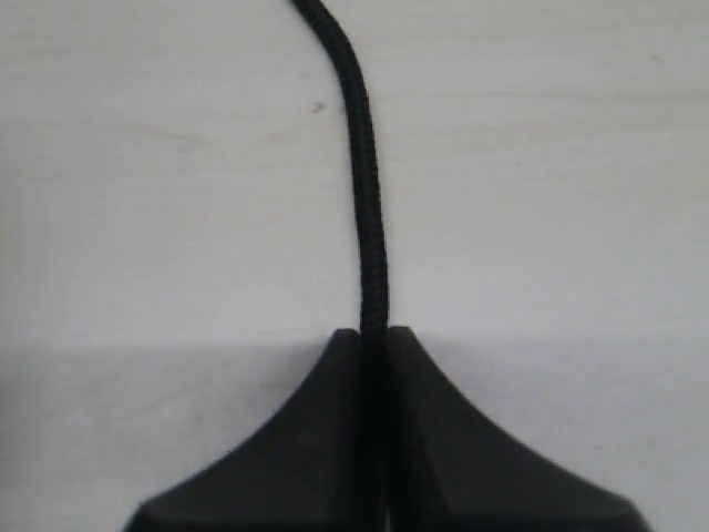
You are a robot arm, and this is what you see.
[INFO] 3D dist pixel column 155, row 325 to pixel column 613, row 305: 10.7 centimetres
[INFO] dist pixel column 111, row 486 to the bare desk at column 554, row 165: 12.7 centimetres
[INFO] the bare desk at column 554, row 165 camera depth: 13.8 centimetres
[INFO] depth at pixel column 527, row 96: 14.4 centimetres
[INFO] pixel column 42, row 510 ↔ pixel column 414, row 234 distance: 10.3 centimetres
